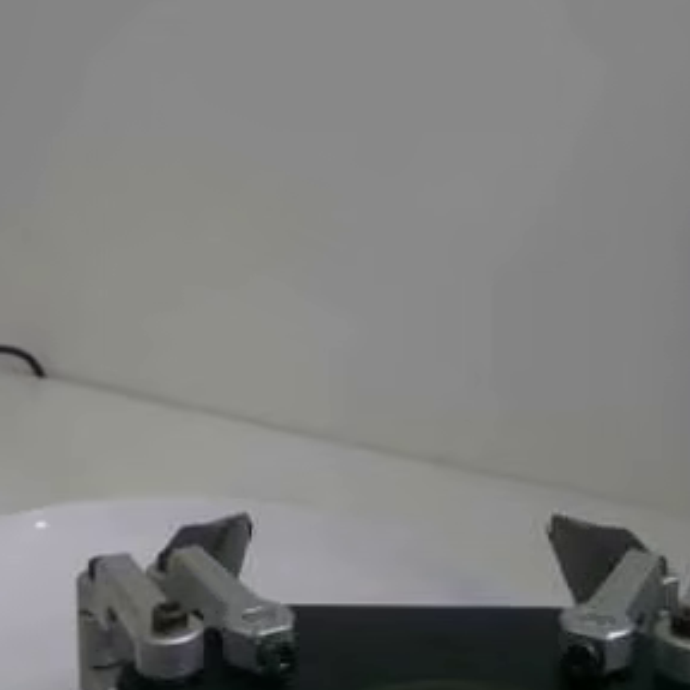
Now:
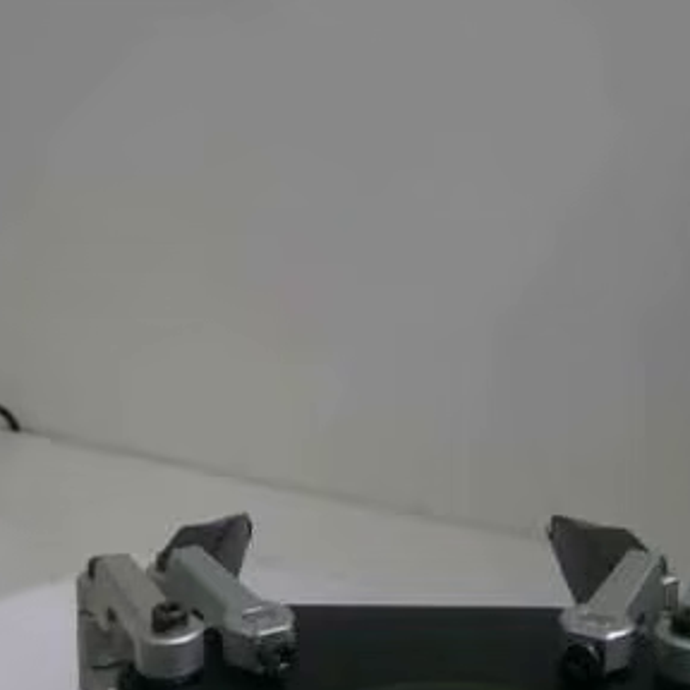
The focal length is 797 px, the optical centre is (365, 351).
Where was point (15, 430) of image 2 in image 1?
[39, 375]
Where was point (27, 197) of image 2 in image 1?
[47, 141]
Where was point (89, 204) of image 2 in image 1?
[107, 147]
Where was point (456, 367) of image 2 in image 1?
[475, 309]
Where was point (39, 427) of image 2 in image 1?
[59, 370]
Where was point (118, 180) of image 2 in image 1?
[134, 121]
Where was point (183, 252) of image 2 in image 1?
[198, 193]
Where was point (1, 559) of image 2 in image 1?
[4, 490]
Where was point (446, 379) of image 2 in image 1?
[466, 321]
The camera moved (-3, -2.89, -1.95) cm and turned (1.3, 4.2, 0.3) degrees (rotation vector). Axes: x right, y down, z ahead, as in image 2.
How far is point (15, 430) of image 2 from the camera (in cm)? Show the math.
Match in image 1: (39, 375)
Lens distortion: small
Without the rotation = (39, 375) rotated by (-1.3, -4.2, -0.3) degrees = (-32, 396)
Parallax in x = -32 - 15 = -47 px
Pixels from centre = -32 - 365 = -397 px
Depth = (focal length * move right - pixels from centre * move ahead) / parallax = (797 * (-3) - (-397) * (-1.95)) / (-47) = (-2391 - 774.15) / (-47) = -3165.15 / (-47) = 67.3 cm
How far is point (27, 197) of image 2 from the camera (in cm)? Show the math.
Match in image 1: (47, 141)
Lens distortion: small
Without the rotation = (47, 141) rotated by (-1.3, -4.2, -0.3) degrees = (-22, 156)
Parallax in x = -22 - 27 = -49 px
Pixels from centre = -22 - 365 = -387 px
Depth = (focal length * move right - pixels from centre * move ahead) / parallax = (797 * (-3) - (-387) * (-1.95)) / (-49) = (-2391 - 754.65) / (-49) = -3145.65 / (-49) = 64.2 cm
